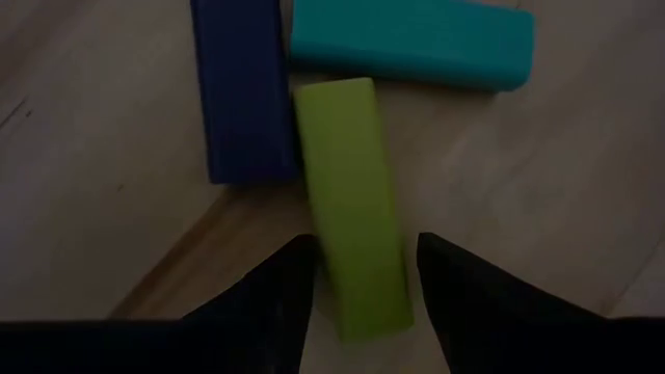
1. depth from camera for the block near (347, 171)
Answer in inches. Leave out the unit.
3.8
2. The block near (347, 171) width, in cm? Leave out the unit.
2.3
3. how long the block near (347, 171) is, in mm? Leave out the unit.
75
